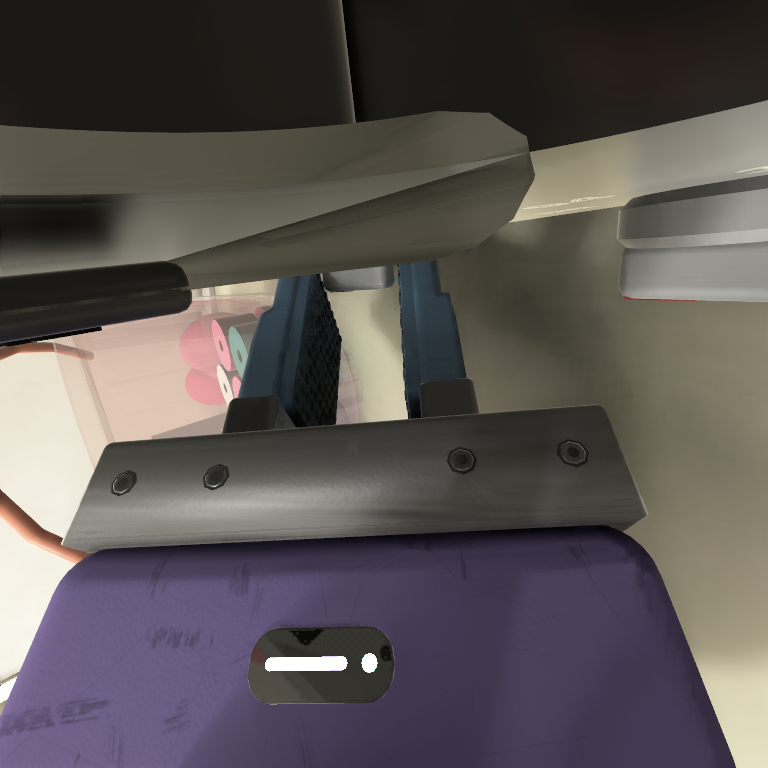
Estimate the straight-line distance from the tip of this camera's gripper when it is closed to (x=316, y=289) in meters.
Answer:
0.022

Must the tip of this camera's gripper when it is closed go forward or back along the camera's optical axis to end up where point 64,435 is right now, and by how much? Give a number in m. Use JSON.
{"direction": "forward", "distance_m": 0.345}

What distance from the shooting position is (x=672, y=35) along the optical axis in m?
0.073

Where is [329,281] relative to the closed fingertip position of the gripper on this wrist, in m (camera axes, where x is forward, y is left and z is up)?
(-0.015, 0.010, 0.002)

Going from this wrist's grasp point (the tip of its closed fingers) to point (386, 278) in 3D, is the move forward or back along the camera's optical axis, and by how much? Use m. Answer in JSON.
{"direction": "back", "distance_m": 0.023}

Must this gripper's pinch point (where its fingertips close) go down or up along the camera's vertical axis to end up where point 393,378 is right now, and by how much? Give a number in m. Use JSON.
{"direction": "down", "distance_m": 0.026}

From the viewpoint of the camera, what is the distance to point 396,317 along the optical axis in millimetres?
176

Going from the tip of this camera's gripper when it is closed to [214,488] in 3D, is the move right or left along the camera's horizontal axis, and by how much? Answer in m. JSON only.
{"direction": "left", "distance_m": 0.024}

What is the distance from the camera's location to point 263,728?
4.6 cm

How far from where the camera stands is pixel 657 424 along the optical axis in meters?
0.100

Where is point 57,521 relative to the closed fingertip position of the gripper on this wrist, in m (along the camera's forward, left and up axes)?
(0.359, 0.413, -0.205)

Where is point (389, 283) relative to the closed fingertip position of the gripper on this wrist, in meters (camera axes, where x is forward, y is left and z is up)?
(-0.022, -0.008, -0.001)

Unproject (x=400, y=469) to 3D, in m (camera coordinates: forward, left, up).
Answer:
(0.064, -0.003, -0.014)

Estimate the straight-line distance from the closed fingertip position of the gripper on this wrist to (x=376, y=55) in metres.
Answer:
0.087

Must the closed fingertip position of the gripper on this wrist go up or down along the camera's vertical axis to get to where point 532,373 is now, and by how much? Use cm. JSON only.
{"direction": "down", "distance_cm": 2.5}

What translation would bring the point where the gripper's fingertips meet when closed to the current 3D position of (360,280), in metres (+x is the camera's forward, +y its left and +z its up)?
(-0.021, 0.001, 0.001)

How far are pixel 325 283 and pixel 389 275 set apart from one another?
0.070 feet

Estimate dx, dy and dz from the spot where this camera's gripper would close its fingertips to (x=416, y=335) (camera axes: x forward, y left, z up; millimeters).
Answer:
(-38, -14, -17)
